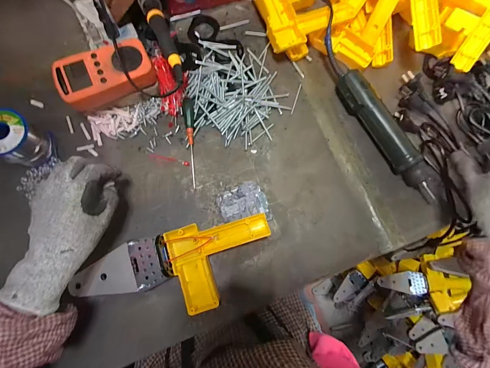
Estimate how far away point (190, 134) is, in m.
0.40
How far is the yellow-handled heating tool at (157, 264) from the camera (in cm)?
34.9
